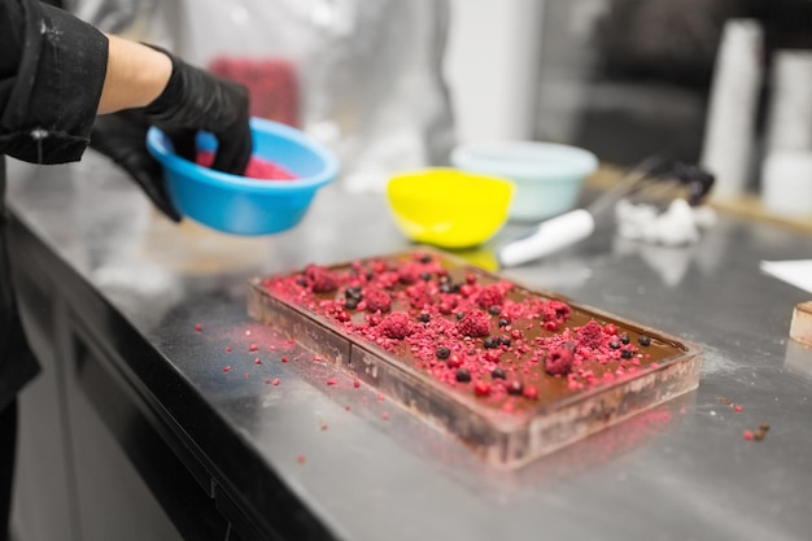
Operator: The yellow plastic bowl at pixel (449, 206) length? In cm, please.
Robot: About 12.3 cm
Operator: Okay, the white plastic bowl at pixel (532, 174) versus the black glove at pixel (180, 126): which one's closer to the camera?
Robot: The black glove
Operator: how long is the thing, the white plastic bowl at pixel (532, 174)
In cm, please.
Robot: About 15.2 cm
